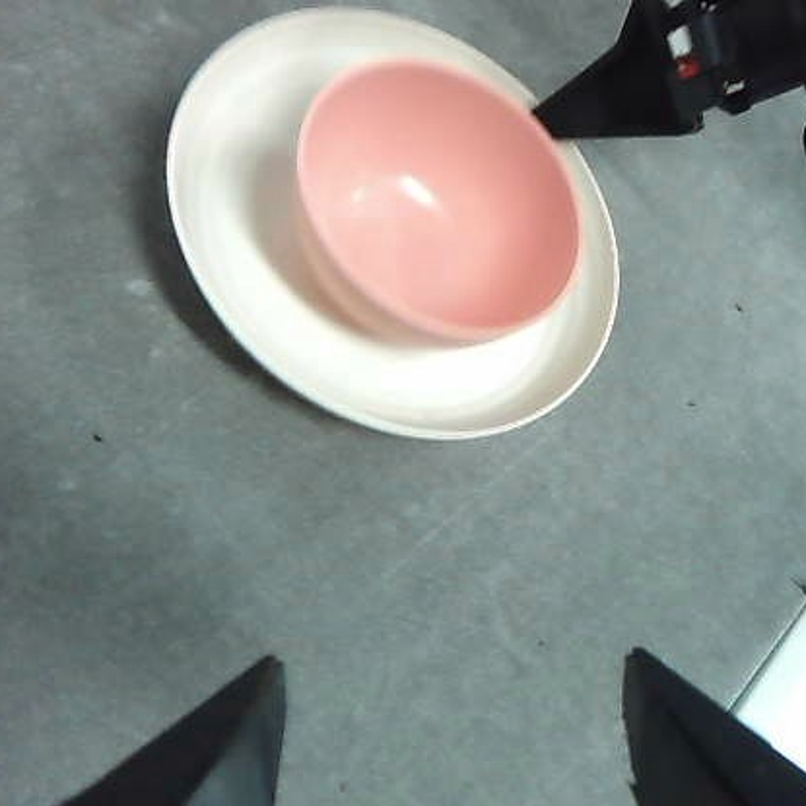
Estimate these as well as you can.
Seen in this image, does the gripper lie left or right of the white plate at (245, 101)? Right.
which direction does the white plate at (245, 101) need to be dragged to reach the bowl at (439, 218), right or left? Right.
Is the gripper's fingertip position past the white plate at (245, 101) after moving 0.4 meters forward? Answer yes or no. Yes.
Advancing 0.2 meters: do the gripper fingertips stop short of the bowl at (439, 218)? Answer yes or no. Yes.
